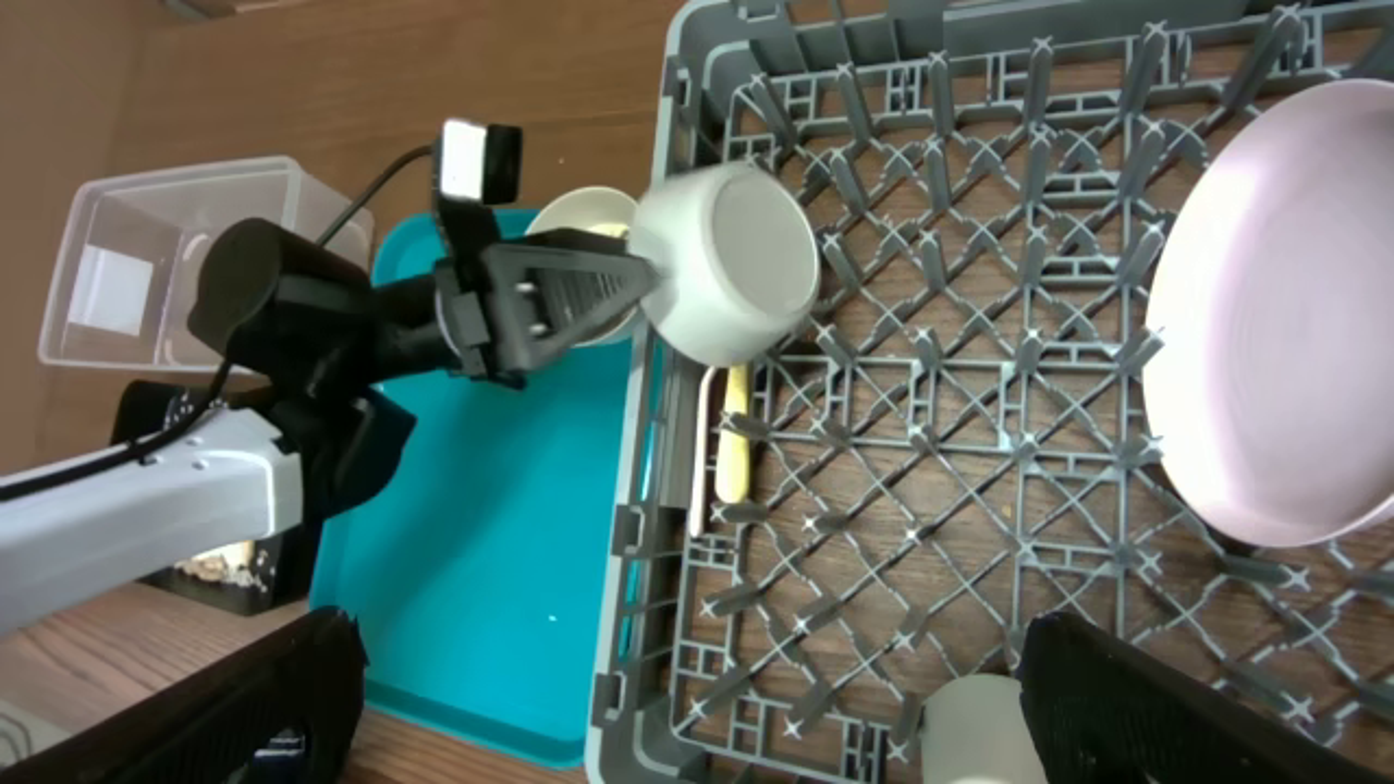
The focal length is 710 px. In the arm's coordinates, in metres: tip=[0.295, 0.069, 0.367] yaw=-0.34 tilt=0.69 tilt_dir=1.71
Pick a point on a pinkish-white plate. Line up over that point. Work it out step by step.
Pinkish-white plate: pixel (1270, 308)
Spot straight below the gripper: (906, 544)
Error right in the picture ≈ 0.166 m
Error up in the picture ≈ 0.107 m
Picture right, in the arm's axes = (cos(yaw), sin(yaw)) = (cos(-0.34), sin(-0.34)) = (0.943, -0.333)
Picture up, in the arm's axes = (-sin(yaw), cos(yaw)) = (0.333, 0.943)
Move = error right × picture right + error up × picture up = 0.166 × (0.943, -0.333) + 0.107 × (0.333, 0.943) = (0.192, 0.046) m
Goal = tip + move = (0.295, 0.069) + (0.192, 0.046) = (0.487, 0.115) m
Distance to move = √(0.192² + 0.046²) = 0.197 m
Already lined up (within 0.02 m)? 0.197 ≥ 0.02, so no
